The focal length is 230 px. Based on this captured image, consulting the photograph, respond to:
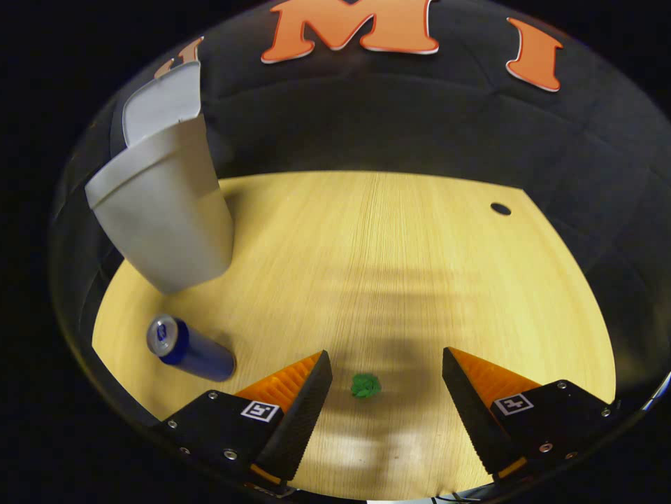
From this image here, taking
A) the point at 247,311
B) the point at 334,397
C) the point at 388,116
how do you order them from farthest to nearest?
the point at 388,116
the point at 247,311
the point at 334,397

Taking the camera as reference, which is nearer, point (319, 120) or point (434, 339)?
point (434, 339)

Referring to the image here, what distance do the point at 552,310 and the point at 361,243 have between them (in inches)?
12.50

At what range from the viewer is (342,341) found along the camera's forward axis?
0.731 feet

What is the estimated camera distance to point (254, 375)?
0.651 ft

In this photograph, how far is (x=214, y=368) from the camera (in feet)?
0.567

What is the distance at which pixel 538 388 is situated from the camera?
49 millimetres

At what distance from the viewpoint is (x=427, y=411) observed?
149 millimetres

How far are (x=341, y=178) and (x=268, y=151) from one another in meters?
0.238

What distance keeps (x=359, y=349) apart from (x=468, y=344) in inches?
4.76

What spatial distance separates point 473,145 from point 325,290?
509 millimetres

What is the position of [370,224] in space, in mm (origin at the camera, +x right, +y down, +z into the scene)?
(57, -53, 371)

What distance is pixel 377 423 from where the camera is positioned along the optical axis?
0.486 feet

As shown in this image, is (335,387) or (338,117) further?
(338,117)

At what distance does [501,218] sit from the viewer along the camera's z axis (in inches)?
14.07

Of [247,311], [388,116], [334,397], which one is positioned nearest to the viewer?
[334,397]

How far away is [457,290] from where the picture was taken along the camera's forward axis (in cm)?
25.0

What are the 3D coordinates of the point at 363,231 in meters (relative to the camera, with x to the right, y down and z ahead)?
(0.045, -0.038, 0.359)

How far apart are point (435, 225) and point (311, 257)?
0.217 m

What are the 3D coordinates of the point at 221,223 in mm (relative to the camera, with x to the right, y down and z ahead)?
(-187, -52, 331)

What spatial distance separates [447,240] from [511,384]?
290 mm

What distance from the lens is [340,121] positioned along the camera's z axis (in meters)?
0.452

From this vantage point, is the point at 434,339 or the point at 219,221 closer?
the point at 434,339
